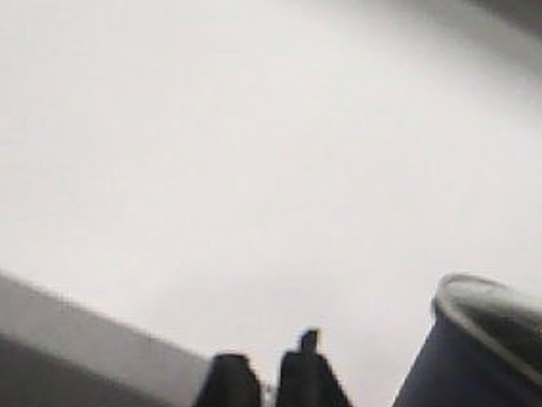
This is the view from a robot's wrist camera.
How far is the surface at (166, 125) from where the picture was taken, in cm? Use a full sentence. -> From where the picture was taken, the surface at (166, 125) is about 58.4 centimeters away.
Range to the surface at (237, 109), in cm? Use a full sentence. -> From the lens, the surface at (237, 109) is about 58.6 centimeters away.
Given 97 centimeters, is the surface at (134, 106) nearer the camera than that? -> yes
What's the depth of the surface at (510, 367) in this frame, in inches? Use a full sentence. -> The surface at (510, 367) lies at roughly 12.6 inches from the camera.
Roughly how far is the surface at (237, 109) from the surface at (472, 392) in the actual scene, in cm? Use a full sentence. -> The distance separating the surface at (237, 109) and the surface at (472, 392) is roughly 29.5 centimeters.
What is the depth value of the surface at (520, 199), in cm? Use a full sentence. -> The camera is separated from the surface at (520, 199) by 61.7 centimeters.
